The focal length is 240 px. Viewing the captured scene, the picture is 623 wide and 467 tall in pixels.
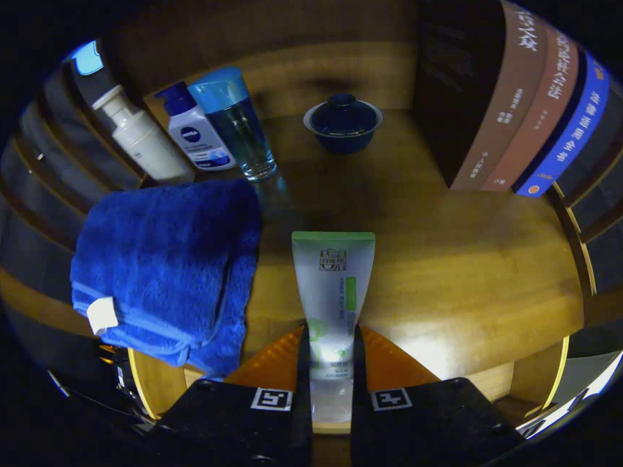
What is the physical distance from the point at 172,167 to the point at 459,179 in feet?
1.002

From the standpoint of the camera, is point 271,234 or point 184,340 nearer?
point 184,340

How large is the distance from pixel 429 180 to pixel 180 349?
0.919ft

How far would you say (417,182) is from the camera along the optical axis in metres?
0.211

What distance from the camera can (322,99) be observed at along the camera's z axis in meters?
0.266

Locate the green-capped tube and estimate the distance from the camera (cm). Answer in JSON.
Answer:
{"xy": [333, 291], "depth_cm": 11.7}

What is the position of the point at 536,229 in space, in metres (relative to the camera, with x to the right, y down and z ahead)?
(0.229, -0.006, 0.159)

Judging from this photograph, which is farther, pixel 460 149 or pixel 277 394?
pixel 460 149

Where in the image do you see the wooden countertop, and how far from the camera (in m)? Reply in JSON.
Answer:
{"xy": [473, 270], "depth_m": 0.161}

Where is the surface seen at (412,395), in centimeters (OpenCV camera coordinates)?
(3.1, 6.2, 5.4)

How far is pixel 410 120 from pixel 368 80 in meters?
0.083

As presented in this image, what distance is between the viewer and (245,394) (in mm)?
59

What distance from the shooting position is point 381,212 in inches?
7.99

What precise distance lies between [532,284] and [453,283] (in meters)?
0.090

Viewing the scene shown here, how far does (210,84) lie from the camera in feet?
0.414

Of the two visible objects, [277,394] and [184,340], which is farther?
[184,340]

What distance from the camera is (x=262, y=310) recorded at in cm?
18.0

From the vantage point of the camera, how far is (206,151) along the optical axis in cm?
23.5

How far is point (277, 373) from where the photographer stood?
0.274 feet
